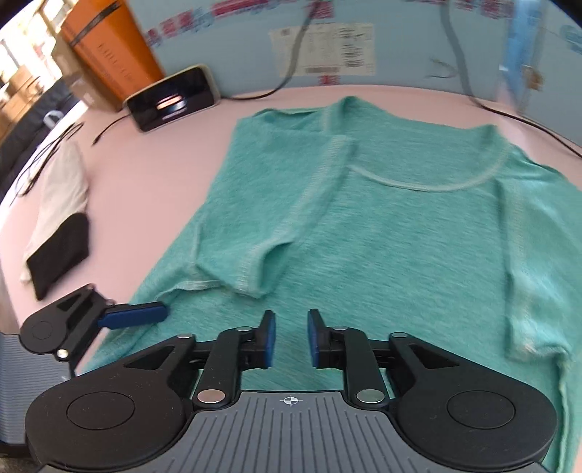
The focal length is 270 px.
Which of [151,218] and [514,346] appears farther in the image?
[151,218]

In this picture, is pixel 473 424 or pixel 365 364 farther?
pixel 365 364

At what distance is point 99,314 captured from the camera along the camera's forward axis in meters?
0.161

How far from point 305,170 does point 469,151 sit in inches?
6.52

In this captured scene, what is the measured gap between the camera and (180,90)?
32.3 cm

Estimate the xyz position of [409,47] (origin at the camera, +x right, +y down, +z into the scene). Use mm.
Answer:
(136, -236, 228)

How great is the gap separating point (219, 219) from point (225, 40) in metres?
0.248

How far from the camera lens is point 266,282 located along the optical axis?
19.5cm

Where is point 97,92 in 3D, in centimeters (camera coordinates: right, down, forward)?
(-43.6, -35.5, 41.5)

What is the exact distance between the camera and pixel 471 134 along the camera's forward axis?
0.721 feet

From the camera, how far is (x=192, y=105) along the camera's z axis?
34.5cm

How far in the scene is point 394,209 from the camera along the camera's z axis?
0.201 meters

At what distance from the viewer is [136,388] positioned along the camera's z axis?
2.13 inches

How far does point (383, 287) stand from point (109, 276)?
0.265 metres

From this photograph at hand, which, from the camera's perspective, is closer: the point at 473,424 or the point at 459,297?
the point at 473,424

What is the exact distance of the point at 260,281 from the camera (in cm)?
19.2

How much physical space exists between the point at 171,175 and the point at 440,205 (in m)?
0.286
